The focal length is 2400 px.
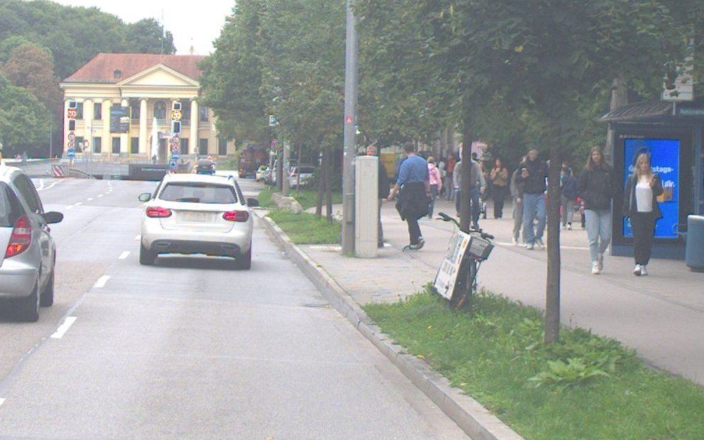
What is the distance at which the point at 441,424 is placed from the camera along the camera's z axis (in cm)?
1547

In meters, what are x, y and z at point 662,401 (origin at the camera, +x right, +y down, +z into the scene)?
(2.09, 1.21, 16.34)

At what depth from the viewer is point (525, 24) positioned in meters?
18.3

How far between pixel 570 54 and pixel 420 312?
6.83 m

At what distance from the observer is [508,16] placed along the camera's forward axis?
18526 mm

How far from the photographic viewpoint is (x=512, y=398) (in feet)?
52.5

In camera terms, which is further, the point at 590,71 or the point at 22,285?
the point at 22,285

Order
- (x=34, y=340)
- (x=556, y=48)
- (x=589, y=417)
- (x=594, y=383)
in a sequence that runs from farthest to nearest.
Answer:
(x=34, y=340), (x=556, y=48), (x=594, y=383), (x=589, y=417)

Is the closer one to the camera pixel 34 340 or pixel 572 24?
pixel 572 24

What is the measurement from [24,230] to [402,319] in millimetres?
4113

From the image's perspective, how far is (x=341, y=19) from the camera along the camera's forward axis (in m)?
45.3

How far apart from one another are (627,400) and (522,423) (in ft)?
5.44

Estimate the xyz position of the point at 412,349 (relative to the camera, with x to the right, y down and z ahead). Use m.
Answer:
(0.54, 1.16, 21.62)

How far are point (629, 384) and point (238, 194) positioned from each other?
2050 cm

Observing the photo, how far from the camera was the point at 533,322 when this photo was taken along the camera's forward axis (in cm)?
2257

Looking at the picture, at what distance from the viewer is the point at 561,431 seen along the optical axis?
45.0 ft

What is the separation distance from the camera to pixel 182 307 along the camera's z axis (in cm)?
2624

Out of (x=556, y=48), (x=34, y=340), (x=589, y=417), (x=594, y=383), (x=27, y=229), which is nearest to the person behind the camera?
(x=589, y=417)

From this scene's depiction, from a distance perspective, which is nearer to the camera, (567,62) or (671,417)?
(671,417)

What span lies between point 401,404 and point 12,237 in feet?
25.0

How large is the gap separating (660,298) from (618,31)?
23.5ft

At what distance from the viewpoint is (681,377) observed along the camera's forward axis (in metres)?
17.2

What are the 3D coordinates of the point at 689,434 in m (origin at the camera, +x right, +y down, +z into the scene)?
(2.00, 1.27, 14.38)
